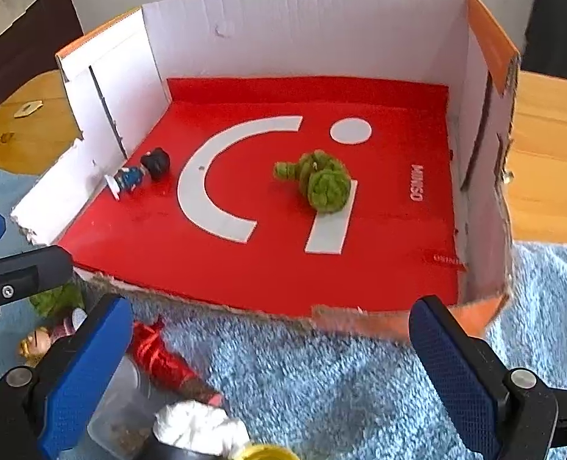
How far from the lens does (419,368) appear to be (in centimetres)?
16.1

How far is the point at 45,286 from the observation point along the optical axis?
0.457 ft

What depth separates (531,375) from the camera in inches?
2.76

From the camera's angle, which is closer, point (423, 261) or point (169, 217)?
point (423, 261)

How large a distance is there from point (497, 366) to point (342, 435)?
0.096 meters

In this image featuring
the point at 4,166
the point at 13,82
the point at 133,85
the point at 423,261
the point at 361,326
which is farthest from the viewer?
the point at 13,82

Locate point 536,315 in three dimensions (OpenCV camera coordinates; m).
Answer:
(0.135, 0.049, 0.165)

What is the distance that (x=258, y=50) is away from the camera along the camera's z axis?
29.0 cm

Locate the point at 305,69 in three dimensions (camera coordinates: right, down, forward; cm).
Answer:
(1.9, -13.3, 29.3)

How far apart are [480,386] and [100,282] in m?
0.164

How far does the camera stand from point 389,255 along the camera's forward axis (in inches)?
7.82

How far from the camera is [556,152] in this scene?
0.251m

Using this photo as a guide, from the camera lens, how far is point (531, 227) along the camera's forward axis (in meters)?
0.210

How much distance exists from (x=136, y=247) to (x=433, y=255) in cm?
17.8

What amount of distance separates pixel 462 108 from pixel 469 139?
0.156 ft

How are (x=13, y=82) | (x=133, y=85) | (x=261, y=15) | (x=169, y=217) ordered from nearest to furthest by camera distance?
(x=169, y=217) < (x=261, y=15) < (x=133, y=85) < (x=13, y=82)

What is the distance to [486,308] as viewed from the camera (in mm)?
125

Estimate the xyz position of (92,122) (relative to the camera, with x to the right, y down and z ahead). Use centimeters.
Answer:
(-15.0, -8.2, 26.0)

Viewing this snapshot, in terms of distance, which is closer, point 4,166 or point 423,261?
point 423,261

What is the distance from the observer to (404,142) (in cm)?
26.7

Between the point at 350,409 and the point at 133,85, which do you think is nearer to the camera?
the point at 350,409

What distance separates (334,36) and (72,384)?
0.283 metres

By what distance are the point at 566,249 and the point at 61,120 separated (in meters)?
0.514
